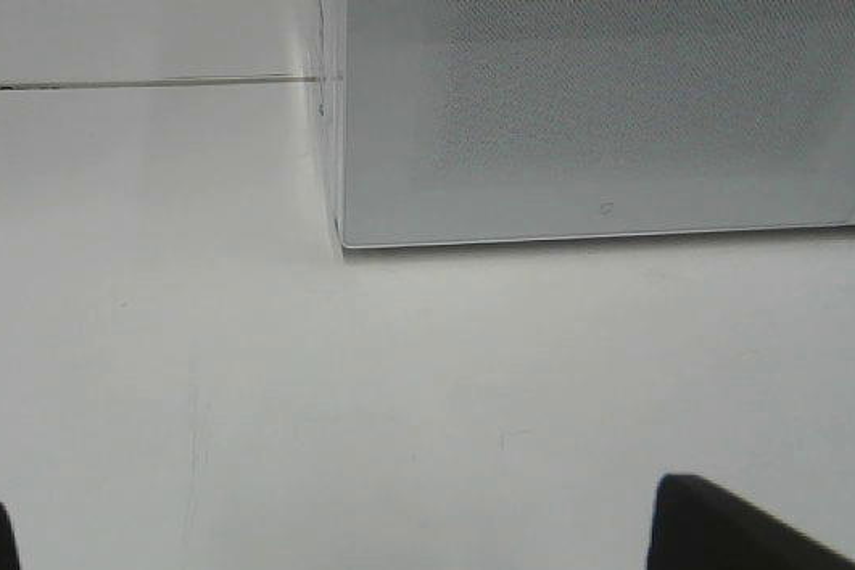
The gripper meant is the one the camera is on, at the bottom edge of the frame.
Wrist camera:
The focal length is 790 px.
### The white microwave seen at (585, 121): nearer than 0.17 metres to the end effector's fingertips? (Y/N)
N

